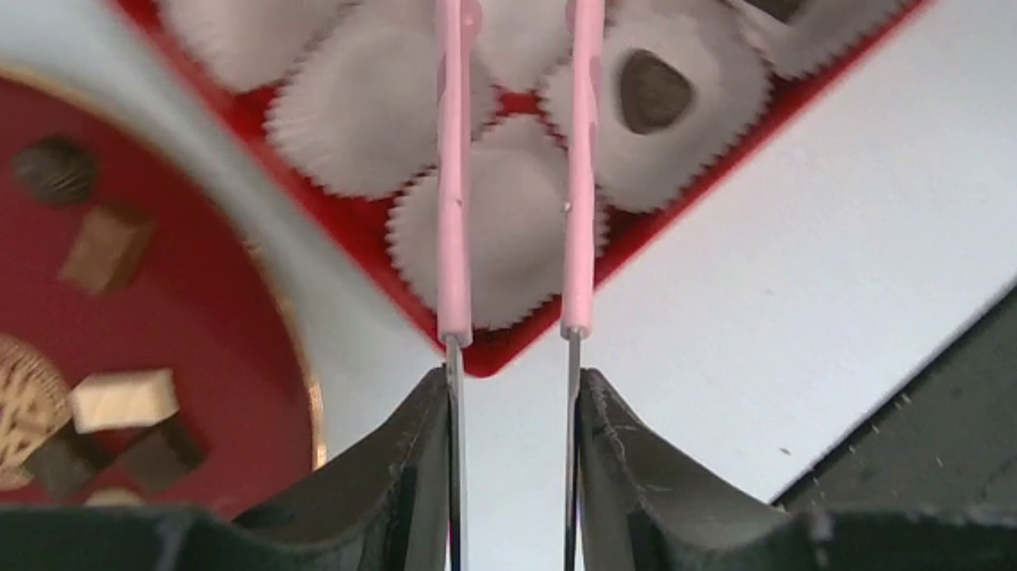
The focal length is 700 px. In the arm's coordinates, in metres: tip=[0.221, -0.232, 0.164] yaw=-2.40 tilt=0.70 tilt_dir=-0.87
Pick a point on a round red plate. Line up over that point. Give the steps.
Round red plate: pixel (198, 316)
Going straight down, the gripper lands at: (506, 276)
Error right in the picture ≈ -0.132 m
Error up in the picture ≈ -0.019 m
Picture right, in the arm's axes = (cos(yaw), sin(yaw)) = (cos(-2.40), sin(-2.40)) = (-0.737, -0.675)
Picture up, in the arm's axes = (-sin(yaw), cos(yaw)) = (0.675, -0.737)
Move = error right · picture right + error up · picture up = -0.132 · (-0.737, -0.675) + (-0.019) · (0.675, -0.737) = (0.084, 0.103) m
Goal = tip + move = (0.221, -0.232) + (0.084, 0.103) = (0.305, -0.129) m
Length of the move = √(0.084² + 0.103²) = 0.133 m
Already lined up (within 0.02 m)? 0.133 ≥ 0.02, so no
